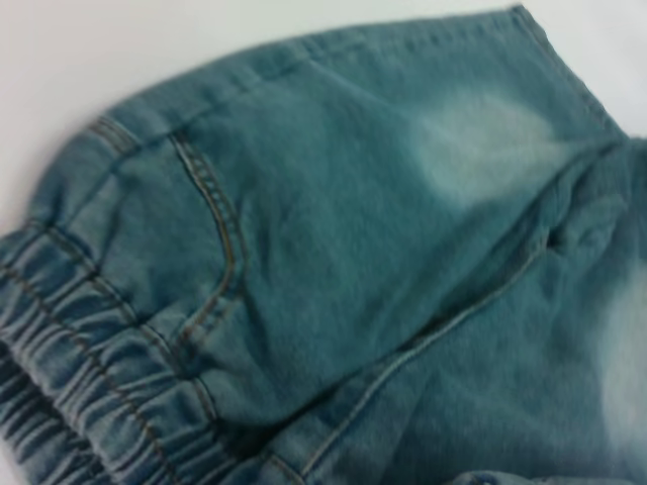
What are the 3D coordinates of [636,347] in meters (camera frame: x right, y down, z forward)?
(0.192, 0.061, 0.374)

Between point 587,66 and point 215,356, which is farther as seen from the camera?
point 587,66

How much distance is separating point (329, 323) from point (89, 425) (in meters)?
0.105

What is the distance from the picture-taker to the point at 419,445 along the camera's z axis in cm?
25.2

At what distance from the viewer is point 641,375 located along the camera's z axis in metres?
0.365

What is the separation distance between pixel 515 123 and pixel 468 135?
0.061m

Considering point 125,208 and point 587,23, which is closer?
point 125,208

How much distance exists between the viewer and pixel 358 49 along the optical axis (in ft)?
1.204

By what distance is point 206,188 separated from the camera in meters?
0.272

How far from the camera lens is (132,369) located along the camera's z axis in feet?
0.699

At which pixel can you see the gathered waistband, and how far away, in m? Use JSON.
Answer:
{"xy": [90, 384], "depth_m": 0.204}

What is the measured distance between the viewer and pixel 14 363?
20.3 cm

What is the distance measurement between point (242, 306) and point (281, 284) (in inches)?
0.92

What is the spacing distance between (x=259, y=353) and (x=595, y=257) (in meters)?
0.222

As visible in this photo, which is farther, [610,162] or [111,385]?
[610,162]

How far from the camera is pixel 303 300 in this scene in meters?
0.265

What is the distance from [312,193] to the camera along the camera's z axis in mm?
301

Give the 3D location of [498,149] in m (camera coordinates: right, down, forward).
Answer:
(0.117, -0.062, 0.399)
